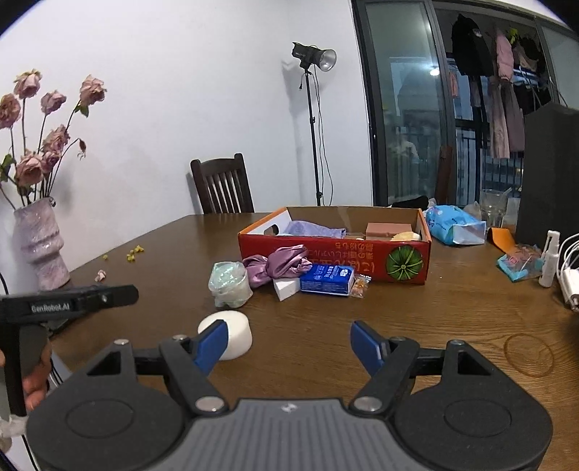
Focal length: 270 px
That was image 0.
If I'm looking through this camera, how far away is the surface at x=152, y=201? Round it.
91 centimetres.
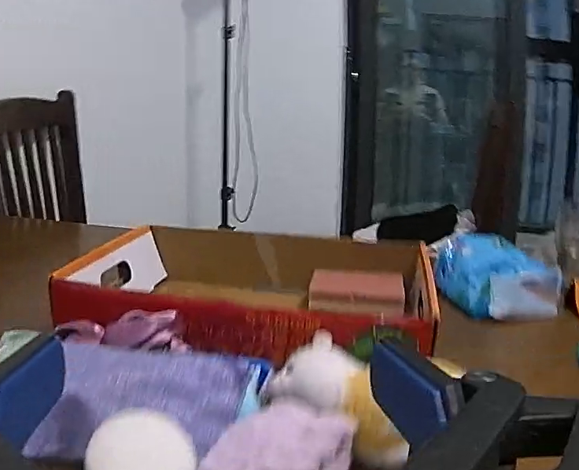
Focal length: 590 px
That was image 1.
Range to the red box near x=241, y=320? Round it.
I'd estimate 45 centimetres.
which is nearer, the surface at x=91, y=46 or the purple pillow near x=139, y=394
The purple pillow near x=139, y=394 is in front.
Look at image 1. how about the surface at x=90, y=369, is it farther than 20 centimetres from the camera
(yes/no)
Yes.
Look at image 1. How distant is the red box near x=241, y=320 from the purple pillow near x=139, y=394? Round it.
Roughly 13 centimetres.
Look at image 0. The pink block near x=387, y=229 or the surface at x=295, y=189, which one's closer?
Closer: the pink block near x=387, y=229
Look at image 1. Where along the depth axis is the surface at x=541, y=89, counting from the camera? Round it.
Estimated at 340 centimetres.
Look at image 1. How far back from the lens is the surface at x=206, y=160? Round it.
Roughly 219 centimetres.
